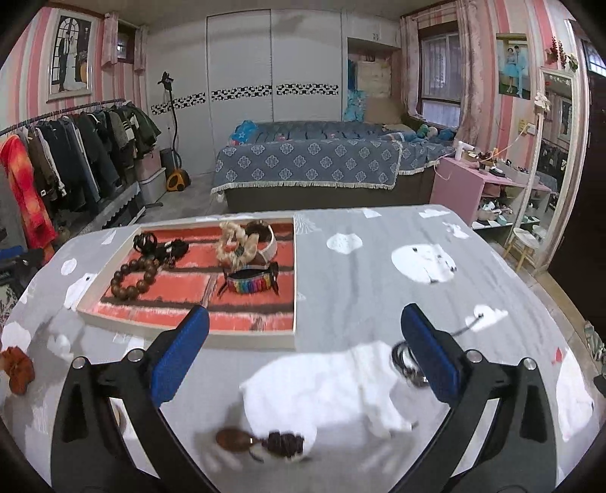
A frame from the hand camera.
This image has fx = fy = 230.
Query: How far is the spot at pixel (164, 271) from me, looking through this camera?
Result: 1.1ft.
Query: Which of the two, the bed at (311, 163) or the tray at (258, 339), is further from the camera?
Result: The bed.
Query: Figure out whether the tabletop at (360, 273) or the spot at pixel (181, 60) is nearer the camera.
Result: The tabletop at (360, 273).
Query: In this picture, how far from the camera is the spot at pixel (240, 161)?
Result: 4.6ft.
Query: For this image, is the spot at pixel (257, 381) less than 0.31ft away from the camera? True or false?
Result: False.
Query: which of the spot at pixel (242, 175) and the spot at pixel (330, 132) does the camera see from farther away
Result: The spot at pixel (330, 132).
